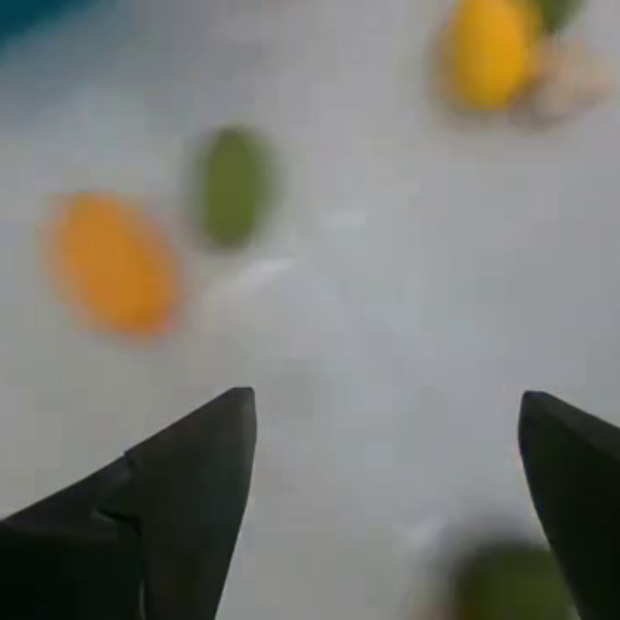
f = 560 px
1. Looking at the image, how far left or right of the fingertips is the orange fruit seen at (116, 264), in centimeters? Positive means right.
-11.1
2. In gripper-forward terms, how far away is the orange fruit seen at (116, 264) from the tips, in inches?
5.7
